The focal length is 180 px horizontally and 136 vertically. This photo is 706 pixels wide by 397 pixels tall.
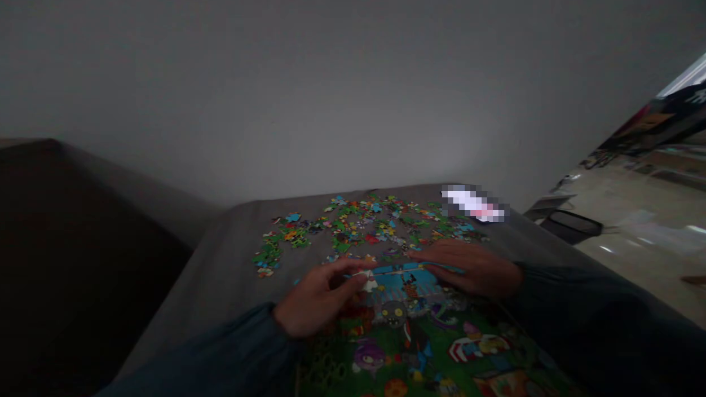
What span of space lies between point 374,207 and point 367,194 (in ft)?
0.219

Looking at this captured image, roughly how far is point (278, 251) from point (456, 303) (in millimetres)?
305

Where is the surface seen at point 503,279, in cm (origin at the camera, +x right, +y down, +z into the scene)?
(16.9, 12.0, 19.7)

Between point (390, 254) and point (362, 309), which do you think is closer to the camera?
point (362, 309)

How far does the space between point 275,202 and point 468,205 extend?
0.506m

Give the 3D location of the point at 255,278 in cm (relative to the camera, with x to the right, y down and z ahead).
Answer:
(-15.3, 16.7, 28.7)

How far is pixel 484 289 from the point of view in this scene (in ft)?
0.684

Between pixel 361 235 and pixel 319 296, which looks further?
pixel 361 235

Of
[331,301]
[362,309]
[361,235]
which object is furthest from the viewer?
[361,235]

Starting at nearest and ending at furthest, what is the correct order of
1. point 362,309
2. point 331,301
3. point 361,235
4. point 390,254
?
1. point 331,301
2. point 362,309
3. point 390,254
4. point 361,235

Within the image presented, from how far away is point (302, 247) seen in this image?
1.126ft

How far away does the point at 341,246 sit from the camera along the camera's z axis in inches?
13.71

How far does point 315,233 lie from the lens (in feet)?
1.217

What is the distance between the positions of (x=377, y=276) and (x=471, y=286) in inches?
5.18

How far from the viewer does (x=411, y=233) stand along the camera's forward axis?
0.376 m

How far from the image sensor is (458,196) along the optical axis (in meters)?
0.479

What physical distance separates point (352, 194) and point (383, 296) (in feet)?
1.049

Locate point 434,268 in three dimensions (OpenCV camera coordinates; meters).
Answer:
(0.113, 0.129, 0.247)

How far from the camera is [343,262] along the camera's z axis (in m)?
0.227

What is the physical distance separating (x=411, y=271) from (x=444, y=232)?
0.464 ft

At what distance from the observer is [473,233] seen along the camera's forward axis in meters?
0.374

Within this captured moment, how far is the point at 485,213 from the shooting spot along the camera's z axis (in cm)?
44.2

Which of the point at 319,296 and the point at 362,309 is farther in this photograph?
the point at 362,309
